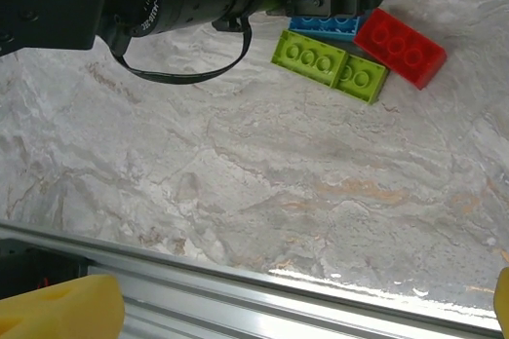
fingertips to the red lego at (408, 53) along approach axis: 8.4 inches
lateral and vertical end effector move to the red lego at (408, 53): 3.0 inches to the right; 0.6 inches up
